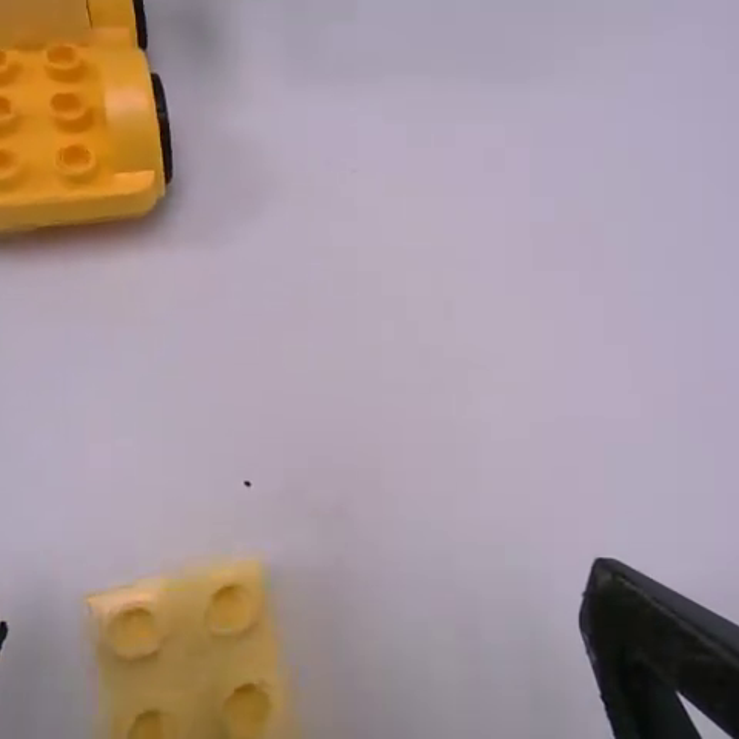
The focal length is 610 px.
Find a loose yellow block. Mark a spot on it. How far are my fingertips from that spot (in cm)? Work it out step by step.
Where the fingertips would meet: pixel (289, 598), depth ≈ 9.5 cm
Loose yellow block: pixel (194, 655), depth ≈ 10.5 cm
Forward = object depth - fingertip depth = 10.5 - 9.5 = 1.0 cm
Right of the fingertips ≈ -1.6 cm
Down from the fingertips ≈ 1.4 cm
Total distance = √(forward² + right² + down²) = √(1.0² + (-1.6)² + 1.4²) = 2.3 cm
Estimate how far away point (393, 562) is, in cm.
13.6
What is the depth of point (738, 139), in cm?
20.8
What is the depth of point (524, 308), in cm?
16.7
